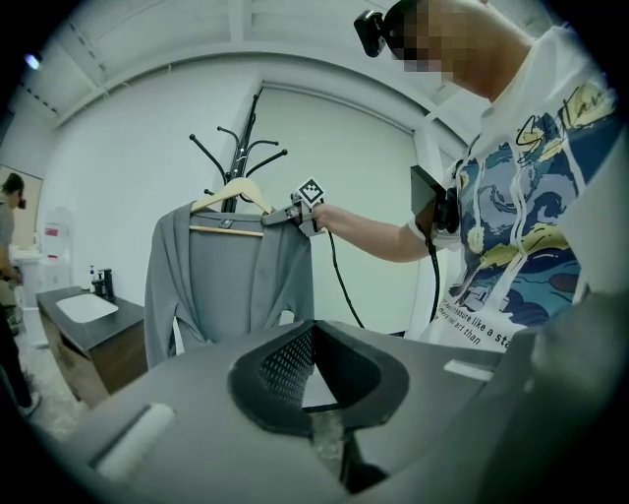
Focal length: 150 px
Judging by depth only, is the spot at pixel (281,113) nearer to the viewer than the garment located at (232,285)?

no

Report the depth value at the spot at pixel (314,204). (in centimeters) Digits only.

39.5

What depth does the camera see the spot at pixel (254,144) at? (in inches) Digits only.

21.3

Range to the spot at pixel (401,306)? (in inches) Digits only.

42.2

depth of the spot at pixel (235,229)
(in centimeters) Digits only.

39.0

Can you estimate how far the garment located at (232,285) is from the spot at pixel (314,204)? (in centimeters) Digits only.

33.4

